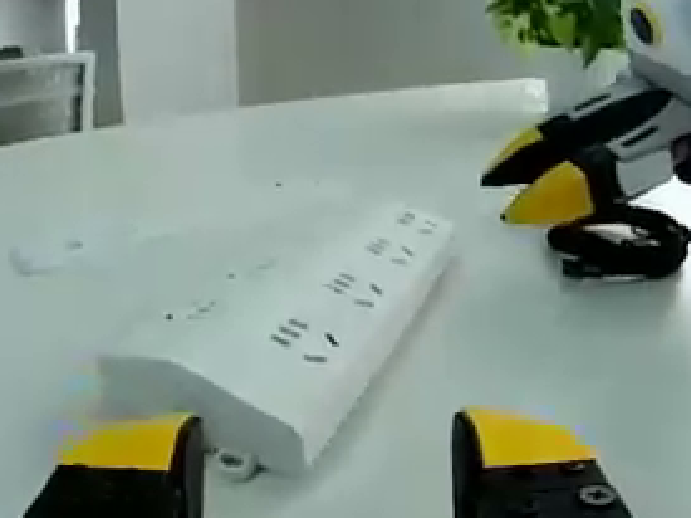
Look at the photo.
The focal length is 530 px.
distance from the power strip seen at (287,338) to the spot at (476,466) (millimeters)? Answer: Approximately 105 millimeters.
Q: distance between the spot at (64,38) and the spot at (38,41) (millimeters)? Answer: My estimate is 255 millimeters.
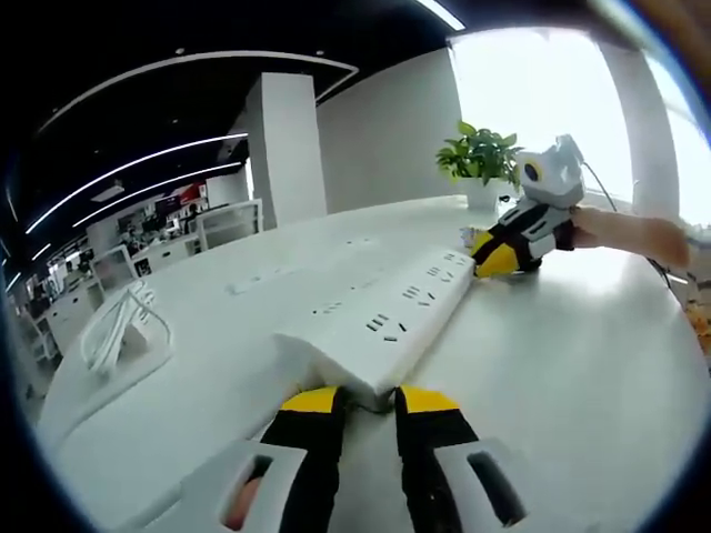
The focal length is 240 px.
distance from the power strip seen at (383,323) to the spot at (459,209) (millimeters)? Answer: Approximately 799 millimeters.
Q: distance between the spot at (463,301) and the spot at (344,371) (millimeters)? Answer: My estimate is 145 millimeters.
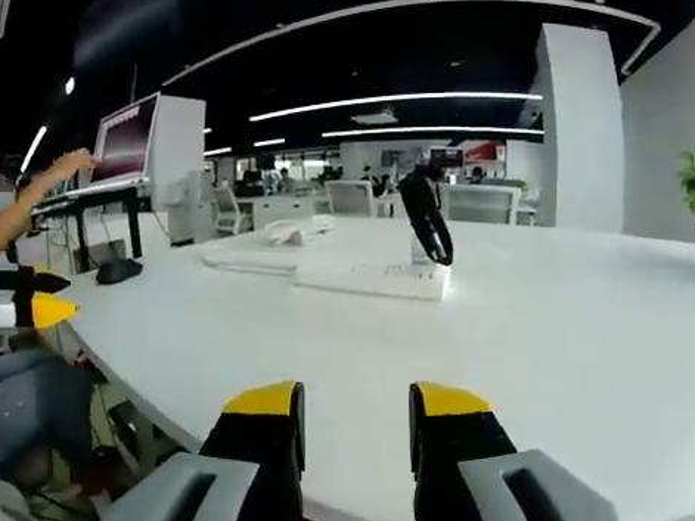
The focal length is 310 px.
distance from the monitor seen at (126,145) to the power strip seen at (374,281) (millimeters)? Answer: Approximately 811 millimeters.
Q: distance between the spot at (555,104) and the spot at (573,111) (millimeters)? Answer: My estimate is 181 millimeters.
